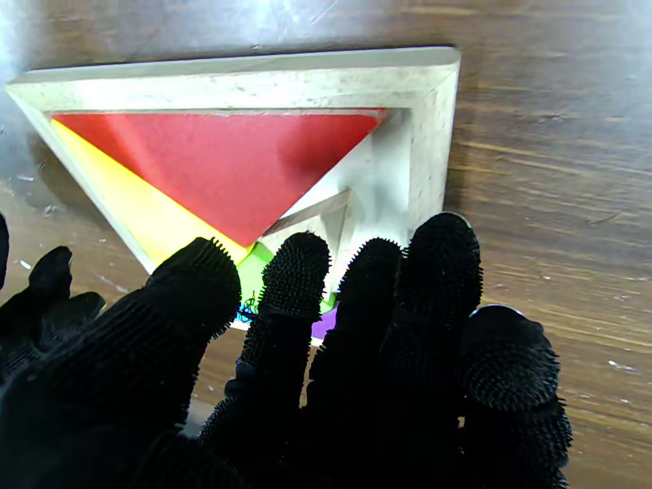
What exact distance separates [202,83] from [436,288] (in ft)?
0.29

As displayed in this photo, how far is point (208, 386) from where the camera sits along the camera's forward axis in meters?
0.42

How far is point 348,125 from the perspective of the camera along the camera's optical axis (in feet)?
0.36

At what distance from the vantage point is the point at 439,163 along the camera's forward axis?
0.358ft

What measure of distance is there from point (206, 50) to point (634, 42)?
0.353ft

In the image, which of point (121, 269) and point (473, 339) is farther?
point (121, 269)

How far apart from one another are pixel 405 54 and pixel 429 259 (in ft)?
0.17

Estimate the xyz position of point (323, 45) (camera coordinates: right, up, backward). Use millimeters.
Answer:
(-1, 53, -102)

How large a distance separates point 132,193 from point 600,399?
0.25m

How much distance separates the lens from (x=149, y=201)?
0.530ft

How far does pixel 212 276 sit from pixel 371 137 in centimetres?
6.1

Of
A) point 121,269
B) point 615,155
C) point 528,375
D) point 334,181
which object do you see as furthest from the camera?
point 121,269

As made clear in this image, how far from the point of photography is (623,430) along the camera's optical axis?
0.20m

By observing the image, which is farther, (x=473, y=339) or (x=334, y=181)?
(x=334, y=181)

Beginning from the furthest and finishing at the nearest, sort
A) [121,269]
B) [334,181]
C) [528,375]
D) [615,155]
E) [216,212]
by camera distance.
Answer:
[121,269] → [216,212] → [334,181] → [615,155] → [528,375]

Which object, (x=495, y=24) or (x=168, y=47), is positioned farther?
(x=168, y=47)

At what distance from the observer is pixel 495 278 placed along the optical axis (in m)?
0.15

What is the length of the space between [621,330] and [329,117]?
0.14 meters

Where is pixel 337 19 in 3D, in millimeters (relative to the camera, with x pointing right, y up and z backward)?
(3, 57, -96)

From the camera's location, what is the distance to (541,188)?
4.52 inches

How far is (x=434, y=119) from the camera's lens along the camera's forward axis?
100 millimetres

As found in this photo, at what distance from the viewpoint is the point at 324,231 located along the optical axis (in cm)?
14.6

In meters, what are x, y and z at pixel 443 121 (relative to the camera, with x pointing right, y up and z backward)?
(0.031, 0.032, -0.100)
